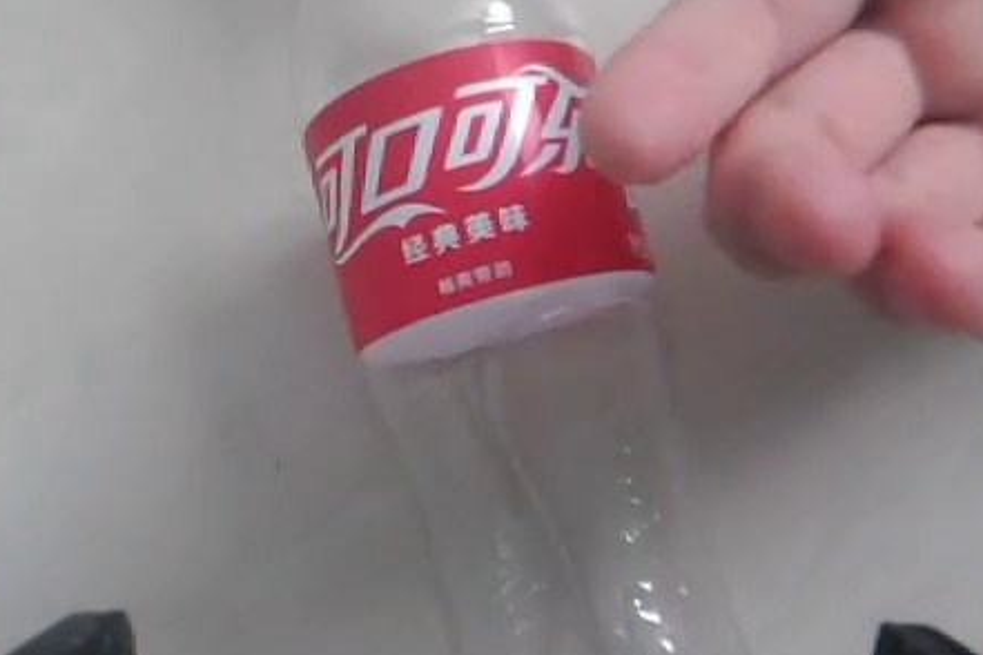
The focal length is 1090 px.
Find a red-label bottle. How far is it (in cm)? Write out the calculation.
Pixel: (529, 482)
Edges: (402, 460), (666, 392)
Size in the image = sqrt((666 - 402)^2 + (460 - 392)^2) = 273 px
Real size: about 6.2 cm
Distance = focal length * real size / size in the image = 1090 * 6.2 / 273 = 24.8 cm
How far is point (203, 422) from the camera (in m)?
0.256
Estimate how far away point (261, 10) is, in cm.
26.5
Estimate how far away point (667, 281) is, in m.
0.253
